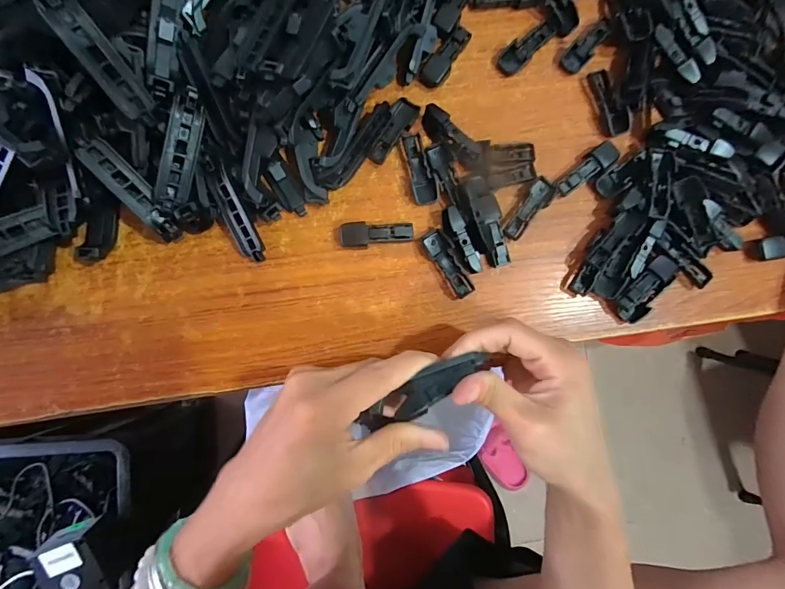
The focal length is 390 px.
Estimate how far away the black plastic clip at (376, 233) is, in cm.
27.2
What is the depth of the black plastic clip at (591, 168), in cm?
28.5
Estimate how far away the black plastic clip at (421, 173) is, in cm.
27.8
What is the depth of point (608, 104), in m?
0.29
